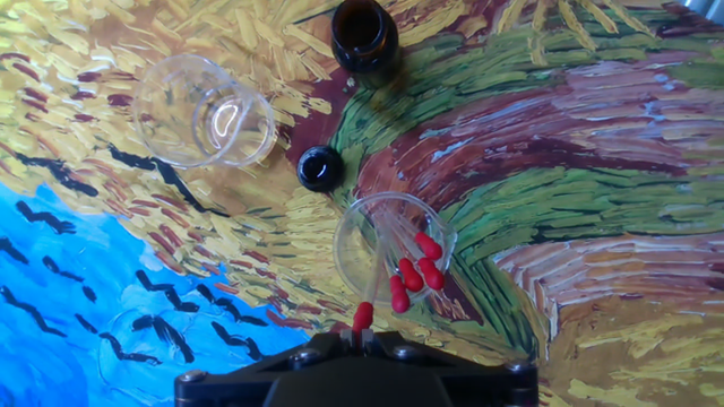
Input: Let's figure out how wide the small black cap is. Report lengths in cm.
Output: ~4.2 cm
Input: Of the small black cap and the small dark bottle at (365,39), which one is farther from the camera?
Output: the small black cap
Input: What's the straight distance from the small dark bottle at (365,39) over to the small black cap at (320,169)? Report lengths in cm.
Output: ~13.1 cm
